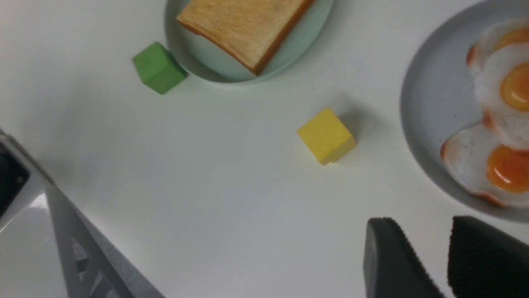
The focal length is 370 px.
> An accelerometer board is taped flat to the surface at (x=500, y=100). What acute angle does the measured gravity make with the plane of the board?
61°
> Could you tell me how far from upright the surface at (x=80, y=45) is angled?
90°
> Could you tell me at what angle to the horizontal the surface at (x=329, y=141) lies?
2°
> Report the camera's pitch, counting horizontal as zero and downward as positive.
66°
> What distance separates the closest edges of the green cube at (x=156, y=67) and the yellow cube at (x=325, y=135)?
0.15 m
